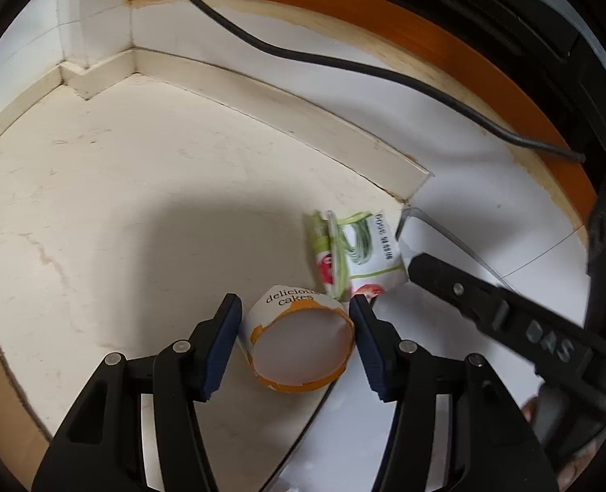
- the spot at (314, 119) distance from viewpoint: 215 millimeters
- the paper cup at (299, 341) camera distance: 103 millimeters
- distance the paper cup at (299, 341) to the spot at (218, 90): 281 millimeters
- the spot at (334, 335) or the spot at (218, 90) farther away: The spot at (218, 90)
